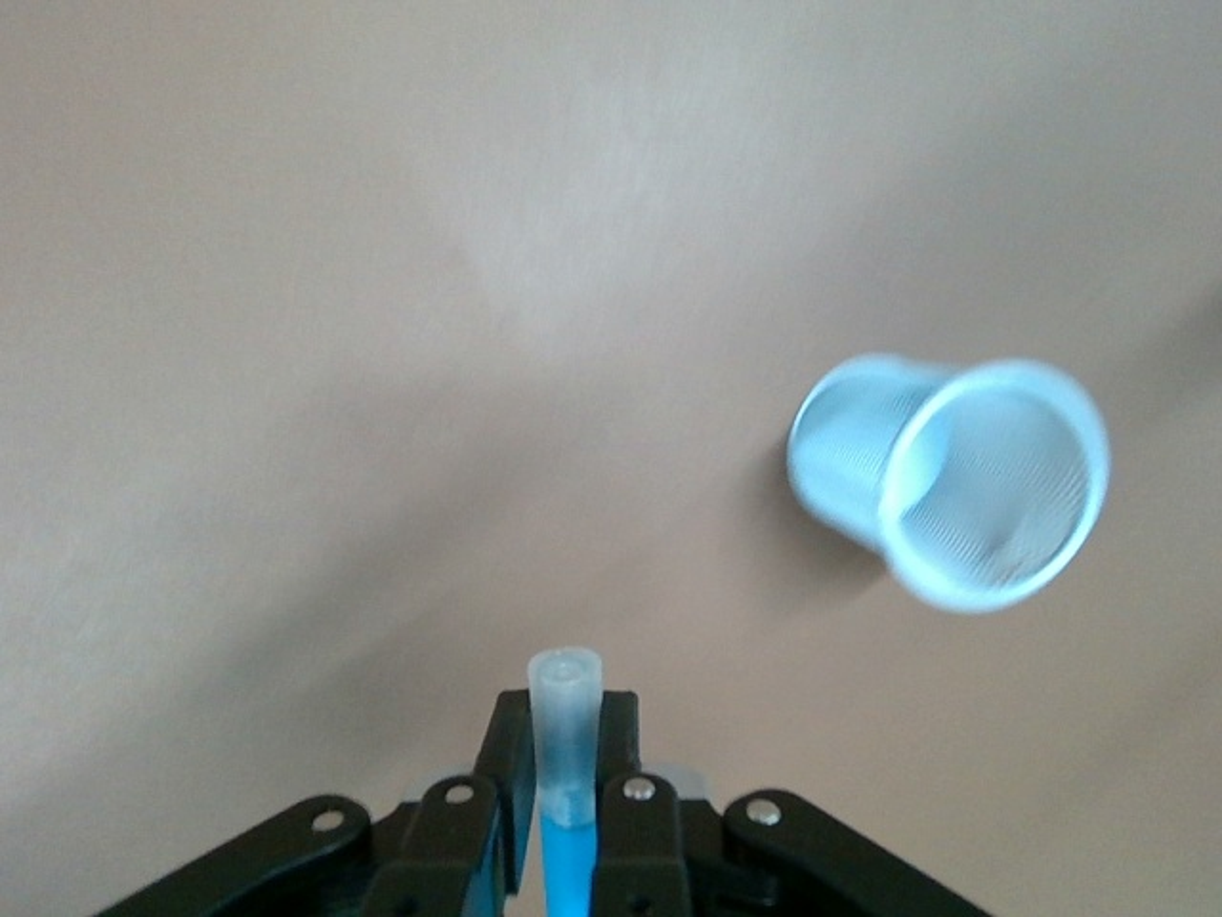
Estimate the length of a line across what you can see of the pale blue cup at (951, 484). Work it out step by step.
Actual size ≈ 12.5 cm
Edges: (790, 478), (1104, 491)
Apparent size = √((1104 - 790)² + (491 - 478)²) = 314 px
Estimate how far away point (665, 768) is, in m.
0.375
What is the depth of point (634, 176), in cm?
32.6
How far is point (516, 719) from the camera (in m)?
0.146
